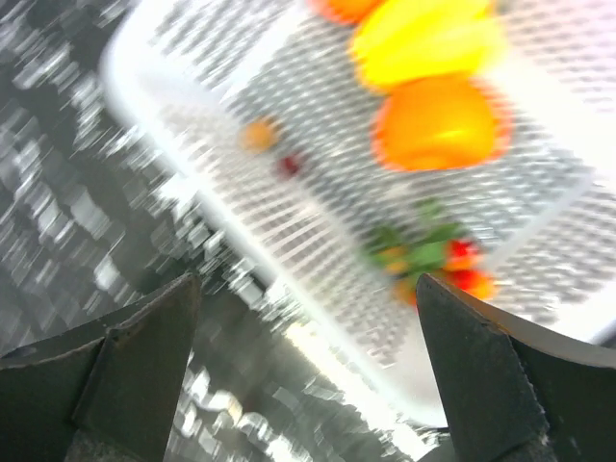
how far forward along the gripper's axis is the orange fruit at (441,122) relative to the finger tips 13.2 cm
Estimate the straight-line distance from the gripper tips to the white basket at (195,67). 25.0 cm
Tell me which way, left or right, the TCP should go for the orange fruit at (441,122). right
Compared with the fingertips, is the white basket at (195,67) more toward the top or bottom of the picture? top
